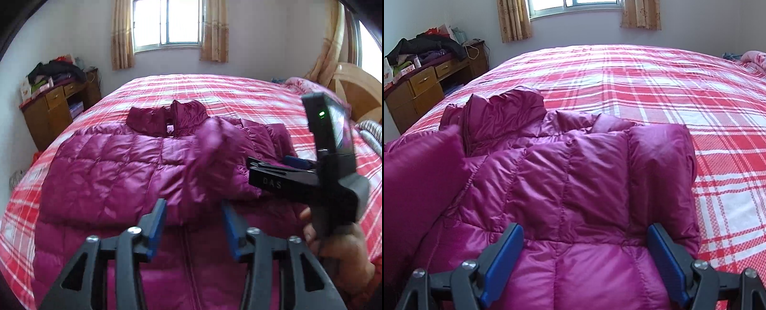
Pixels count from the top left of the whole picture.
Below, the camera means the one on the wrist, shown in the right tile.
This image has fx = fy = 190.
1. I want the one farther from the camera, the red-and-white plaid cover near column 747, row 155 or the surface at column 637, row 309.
red-and-white plaid cover near column 747, row 155
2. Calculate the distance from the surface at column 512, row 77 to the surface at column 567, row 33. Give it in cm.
152.8
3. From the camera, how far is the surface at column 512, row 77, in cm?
53.5
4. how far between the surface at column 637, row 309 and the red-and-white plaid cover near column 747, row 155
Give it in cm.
22.4
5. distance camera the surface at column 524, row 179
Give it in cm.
14.0
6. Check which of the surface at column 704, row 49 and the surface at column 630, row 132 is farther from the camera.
surface at column 704, row 49
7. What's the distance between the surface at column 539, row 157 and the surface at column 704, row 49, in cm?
210.0
